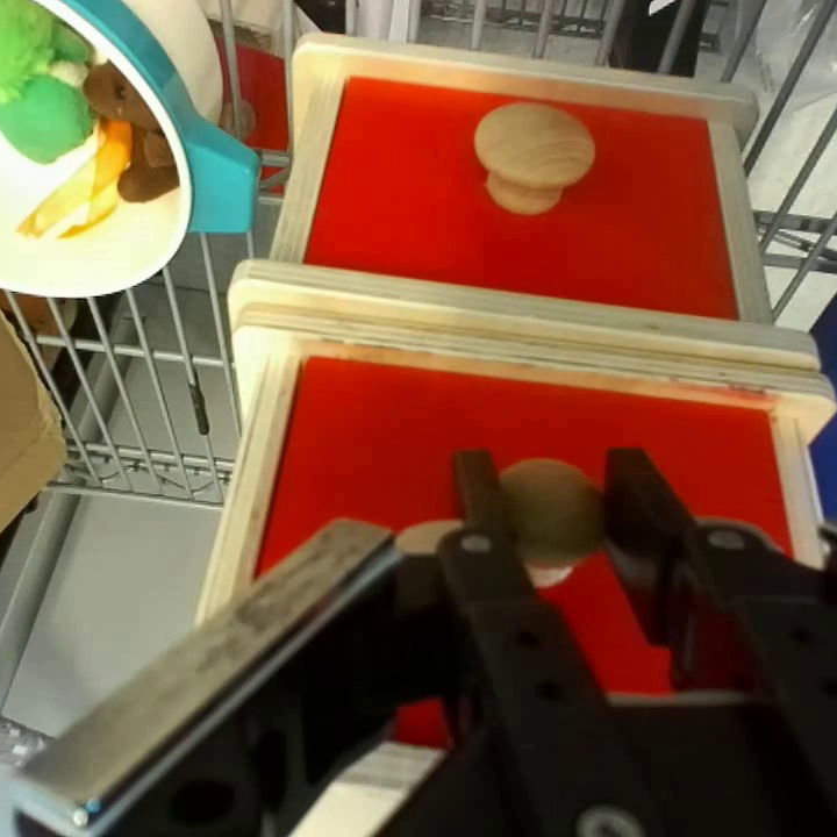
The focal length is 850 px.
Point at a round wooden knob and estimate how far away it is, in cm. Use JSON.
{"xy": [535, 143], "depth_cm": 23.0}
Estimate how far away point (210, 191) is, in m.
0.252
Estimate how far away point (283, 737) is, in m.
0.096
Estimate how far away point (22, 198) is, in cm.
29.2
